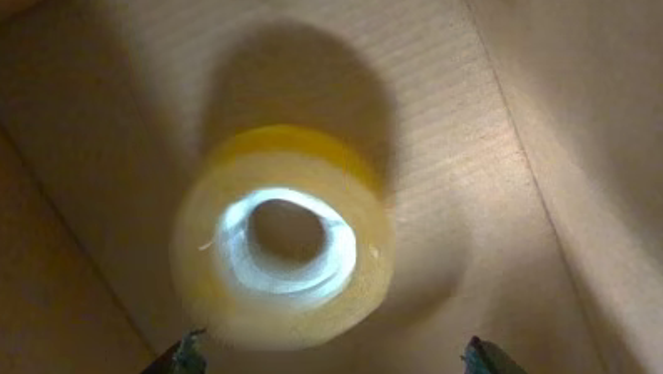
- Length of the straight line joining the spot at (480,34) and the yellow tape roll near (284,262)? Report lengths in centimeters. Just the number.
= 8.5
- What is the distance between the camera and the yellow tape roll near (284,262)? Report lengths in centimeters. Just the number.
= 16.2
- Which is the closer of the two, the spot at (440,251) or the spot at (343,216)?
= spot at (343,216)
